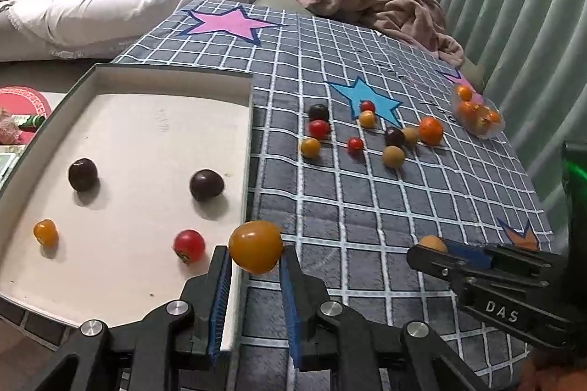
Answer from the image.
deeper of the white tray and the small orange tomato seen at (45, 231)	The white tray.
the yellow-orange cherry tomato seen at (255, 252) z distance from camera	111mm.
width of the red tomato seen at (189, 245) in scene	22mm.
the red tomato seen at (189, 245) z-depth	186mm.
